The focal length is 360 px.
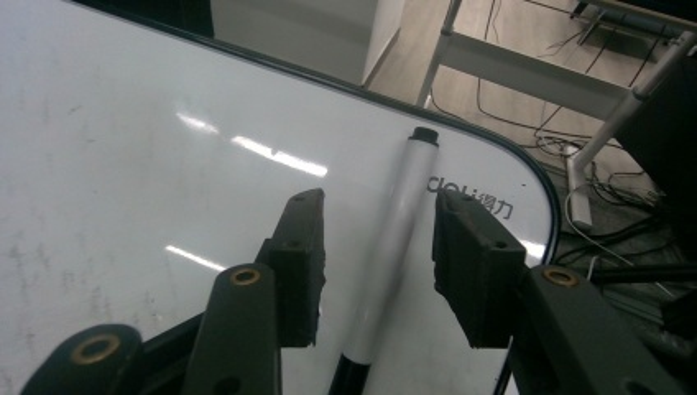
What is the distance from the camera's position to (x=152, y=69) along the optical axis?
0.132 metres

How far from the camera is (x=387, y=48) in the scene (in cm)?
185.1

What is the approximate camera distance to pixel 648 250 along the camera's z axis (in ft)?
4.527

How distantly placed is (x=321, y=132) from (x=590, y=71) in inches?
102.58

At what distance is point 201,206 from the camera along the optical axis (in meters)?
0.127

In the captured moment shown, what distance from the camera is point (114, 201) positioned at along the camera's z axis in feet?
0.428

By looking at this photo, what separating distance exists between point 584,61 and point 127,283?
275.9 cm

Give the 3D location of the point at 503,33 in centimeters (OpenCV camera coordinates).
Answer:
(99.6, -104.3, 226.9)

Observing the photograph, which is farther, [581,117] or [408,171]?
[581,117]

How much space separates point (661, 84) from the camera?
1.236m

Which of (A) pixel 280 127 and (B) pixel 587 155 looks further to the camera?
(B) pixel 587 155

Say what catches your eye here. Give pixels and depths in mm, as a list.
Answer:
- marker [393, 247]: 116 mm

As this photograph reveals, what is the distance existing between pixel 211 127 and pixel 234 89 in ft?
0.052

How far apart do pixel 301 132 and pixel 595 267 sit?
1.530m

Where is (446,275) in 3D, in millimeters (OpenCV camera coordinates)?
(24, 19, 87)

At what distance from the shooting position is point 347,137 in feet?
0.407

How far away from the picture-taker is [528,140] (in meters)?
1.729
